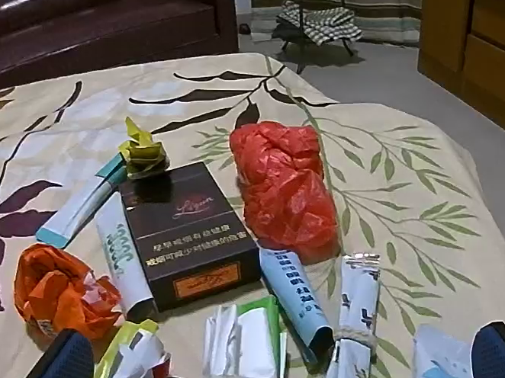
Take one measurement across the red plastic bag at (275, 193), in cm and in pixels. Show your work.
Actual size ≈ 4.8 cm
Opposite edges: (242, 200), (325, 183)
Size in the image = sqrt((325 - 242)^2 + (200 - 183)^2) = 85 px
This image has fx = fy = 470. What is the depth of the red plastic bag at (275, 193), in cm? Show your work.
Depth = focal length * actual size / size in the image = 470 * 4.8 / 85 = 26.5 cm
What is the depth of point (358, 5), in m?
2.12
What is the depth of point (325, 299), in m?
0.22
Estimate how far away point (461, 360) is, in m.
0.17
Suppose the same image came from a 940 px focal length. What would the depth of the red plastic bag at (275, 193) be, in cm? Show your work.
Depth = focal length * actual size / size in the image = 940 * 4.8 / 85 = 53.1 cm
